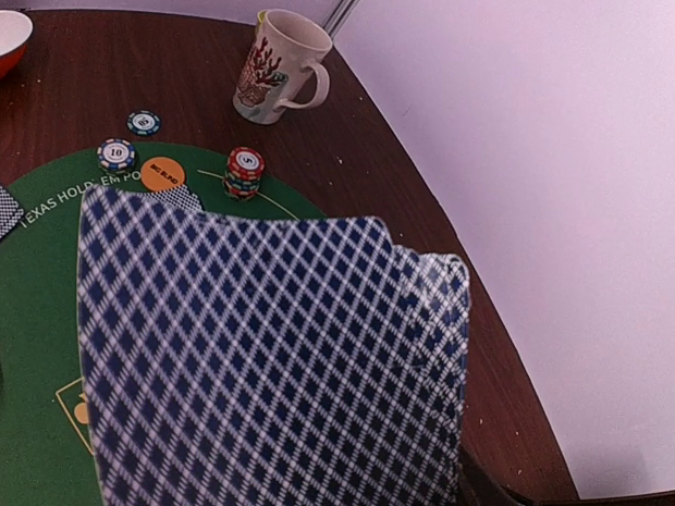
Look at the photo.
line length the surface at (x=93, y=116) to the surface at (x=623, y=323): 73.9 cm
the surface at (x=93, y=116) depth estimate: 34.0 cm
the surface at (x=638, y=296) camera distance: 39.3 cm
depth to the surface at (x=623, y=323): 41.3 cm
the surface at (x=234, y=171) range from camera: 37.4 cm
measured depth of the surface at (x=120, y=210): 5.2 cm
